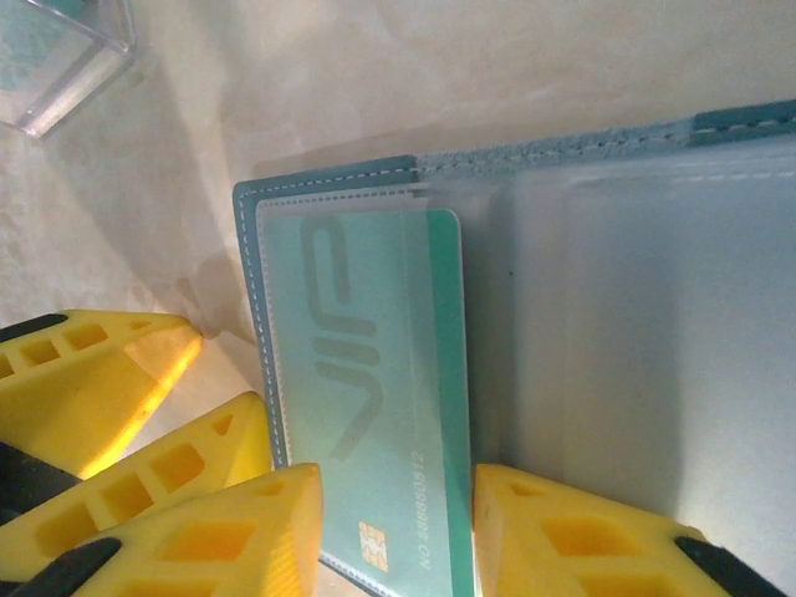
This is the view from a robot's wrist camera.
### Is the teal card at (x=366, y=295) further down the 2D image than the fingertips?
no

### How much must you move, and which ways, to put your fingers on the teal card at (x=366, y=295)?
left: 0.7 centimetres; up: 3.2 centimetres; forward: 1.9 centimetres

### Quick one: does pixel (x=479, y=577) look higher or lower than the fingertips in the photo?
lower

